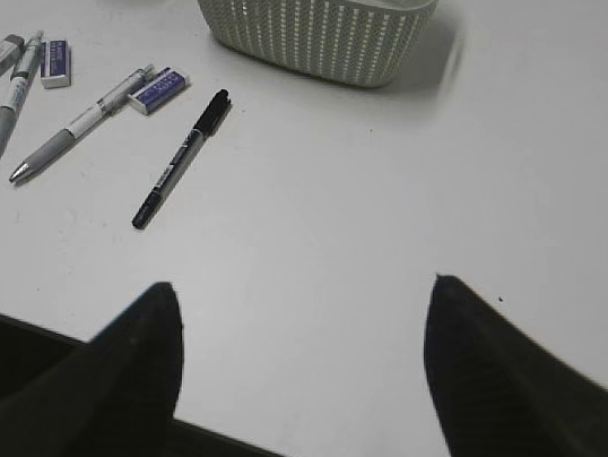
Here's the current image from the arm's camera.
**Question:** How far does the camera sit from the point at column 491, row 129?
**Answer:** About 44.2 cm

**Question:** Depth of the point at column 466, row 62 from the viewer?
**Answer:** About 48.3 cm

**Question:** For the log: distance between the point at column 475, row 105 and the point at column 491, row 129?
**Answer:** About 2.7 cm

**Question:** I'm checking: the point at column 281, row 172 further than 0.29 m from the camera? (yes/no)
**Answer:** Yes

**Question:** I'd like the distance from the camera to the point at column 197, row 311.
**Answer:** About 34.7 cm

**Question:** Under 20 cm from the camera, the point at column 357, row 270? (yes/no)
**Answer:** No

